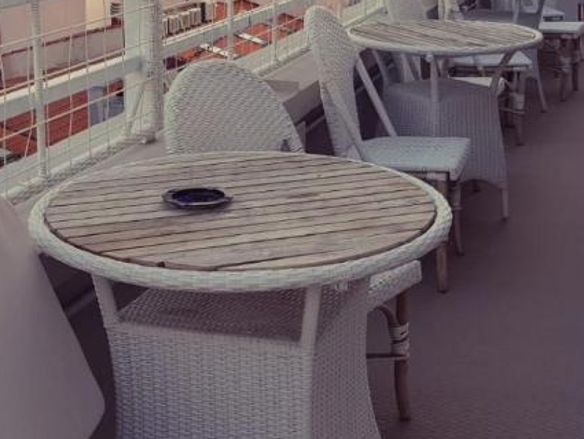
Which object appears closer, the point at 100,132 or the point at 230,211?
the point at 230,211

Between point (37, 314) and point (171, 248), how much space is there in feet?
0.81

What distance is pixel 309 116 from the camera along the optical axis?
4.30 meters

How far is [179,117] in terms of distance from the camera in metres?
2.59

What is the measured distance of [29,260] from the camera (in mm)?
1868

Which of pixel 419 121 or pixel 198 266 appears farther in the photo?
pixel 419 121

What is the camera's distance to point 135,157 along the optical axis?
3.11 meters

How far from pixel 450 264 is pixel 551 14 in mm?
3727

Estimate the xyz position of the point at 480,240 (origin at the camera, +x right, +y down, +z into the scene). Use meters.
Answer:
(0.73, 0.08, 4.06)

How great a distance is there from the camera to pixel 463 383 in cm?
296

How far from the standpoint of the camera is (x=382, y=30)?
13.9 feet

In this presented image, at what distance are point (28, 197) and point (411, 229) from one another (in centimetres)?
113

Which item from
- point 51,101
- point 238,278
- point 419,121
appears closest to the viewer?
point 238,278

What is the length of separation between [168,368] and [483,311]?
1.64m

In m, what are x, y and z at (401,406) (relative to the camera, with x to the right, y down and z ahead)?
(0.29, 0.48, 2.75)

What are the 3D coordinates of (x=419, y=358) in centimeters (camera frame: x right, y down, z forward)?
(38, 41, 312)

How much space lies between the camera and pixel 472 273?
3.75m

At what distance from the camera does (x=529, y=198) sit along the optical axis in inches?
180

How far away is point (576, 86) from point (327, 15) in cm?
379

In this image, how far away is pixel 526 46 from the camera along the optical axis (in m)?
4.02

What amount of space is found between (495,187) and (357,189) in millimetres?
2595

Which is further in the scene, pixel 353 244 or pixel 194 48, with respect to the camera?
pixel 194 48

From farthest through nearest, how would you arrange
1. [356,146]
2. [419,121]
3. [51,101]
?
[419,121]
[356,146]
[51,101]
